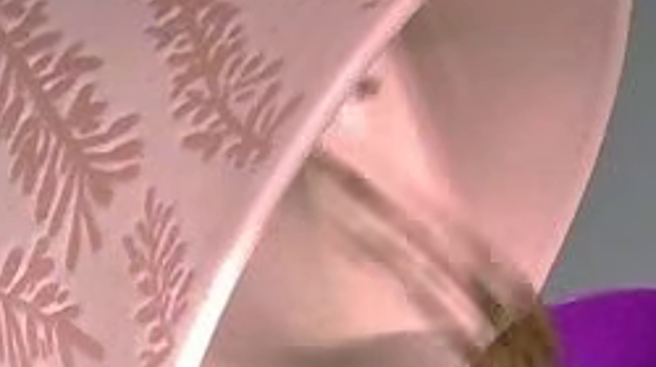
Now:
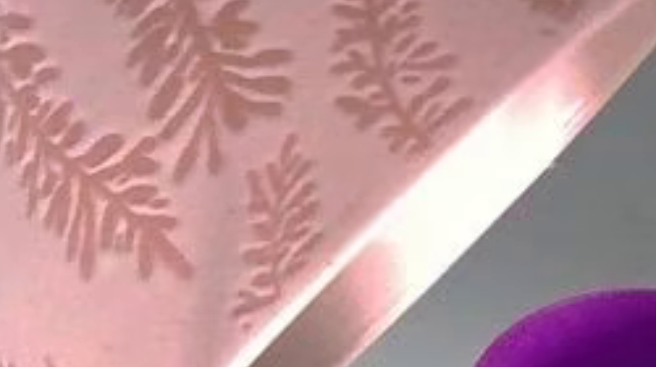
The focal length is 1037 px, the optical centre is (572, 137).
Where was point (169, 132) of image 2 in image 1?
[54, 228]
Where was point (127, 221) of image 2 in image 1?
[43, 324]
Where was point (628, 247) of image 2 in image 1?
out of view
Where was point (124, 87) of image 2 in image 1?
[13, 202]
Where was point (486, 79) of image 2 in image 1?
[314, 70]
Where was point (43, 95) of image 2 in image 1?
out of view
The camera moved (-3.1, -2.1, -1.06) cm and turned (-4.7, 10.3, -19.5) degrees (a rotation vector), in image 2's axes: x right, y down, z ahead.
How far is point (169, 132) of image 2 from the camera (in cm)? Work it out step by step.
In image 1: (54, 228)
Lens distortion: small
Without the rotation = (54, 228) rotated by (4.7, -10.3, 19.5) degrees = (-190, -84)
Shift in x = -190 - 169 = -359 px
Pixels from centre = -190 - 572 = -762 px
Depth = (focal length * move right - pixels from centre * move ahead) / shift = (1037 * (-3.1) - (-762) * (-1.06)) / (-359) = (-3214.7 - 807.72) / (-359) = -4022.42 / (-359) = 11.2 cm
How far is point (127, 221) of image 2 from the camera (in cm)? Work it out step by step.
In image 1: (43, 324)
Lens distortion: small
Without the rotation = (43, 324) rotated by (4.7, -10.3, 19.5) degrees = (-235, 14)
Shift in x = -235 - 127 = -362 px
Pixels from centre = -235 - 572 = -807 px
Depth = (focal length * move right - pixels from centre * move ahead) / shift = (1037 * (-3.1) - (-807) * (-1.06)) / (-362) = (-3214.7 - 855.42) / (-362) = -4070.12 / (-362) = 11.2 cm
